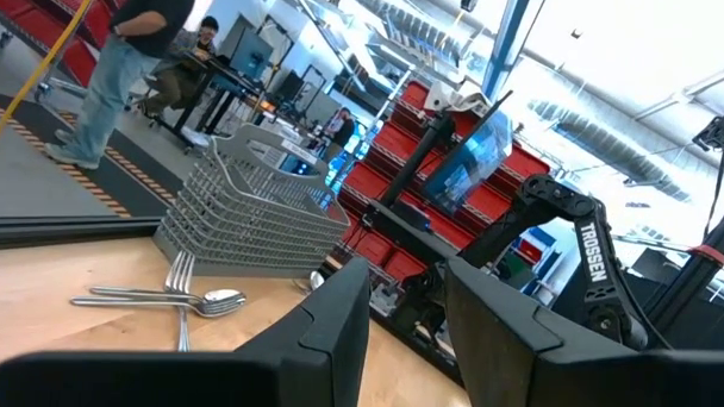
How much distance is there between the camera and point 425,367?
0.710m

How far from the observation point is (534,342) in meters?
0.060

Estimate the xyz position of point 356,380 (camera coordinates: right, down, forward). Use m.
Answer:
(-0.001, 0.039, 0.084)

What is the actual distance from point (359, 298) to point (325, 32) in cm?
555.0

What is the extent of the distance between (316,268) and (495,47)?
10.656 ft

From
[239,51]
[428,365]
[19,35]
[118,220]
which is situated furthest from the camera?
[239,51]

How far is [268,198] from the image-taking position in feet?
1.986

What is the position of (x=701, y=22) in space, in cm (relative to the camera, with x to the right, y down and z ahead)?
(256.2, -136.8, 284.3)

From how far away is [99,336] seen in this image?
33.4 centimetres

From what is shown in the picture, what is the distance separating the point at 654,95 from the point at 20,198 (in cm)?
500.4

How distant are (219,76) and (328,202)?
446.1cm

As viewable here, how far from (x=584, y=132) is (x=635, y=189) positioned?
39.60 inches

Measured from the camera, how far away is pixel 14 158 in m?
2.292

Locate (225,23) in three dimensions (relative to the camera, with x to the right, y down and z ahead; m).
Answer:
(-1.673, -2.214, 4.784)

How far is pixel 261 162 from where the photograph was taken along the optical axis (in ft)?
1.781

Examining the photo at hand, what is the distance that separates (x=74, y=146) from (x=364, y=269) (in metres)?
3.317

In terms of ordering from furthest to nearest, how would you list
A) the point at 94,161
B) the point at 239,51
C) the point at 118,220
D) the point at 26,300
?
the point at 239,51, the point at 94,161, the point at 118,220, the point at 26,300

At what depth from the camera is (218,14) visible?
4.767 m

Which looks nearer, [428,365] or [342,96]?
[428,365]

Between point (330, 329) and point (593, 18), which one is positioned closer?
point (330, 329)

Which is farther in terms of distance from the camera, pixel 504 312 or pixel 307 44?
pixel 307 44

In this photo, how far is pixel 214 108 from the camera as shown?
4.881 m

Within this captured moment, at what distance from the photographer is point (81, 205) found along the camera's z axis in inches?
88.98
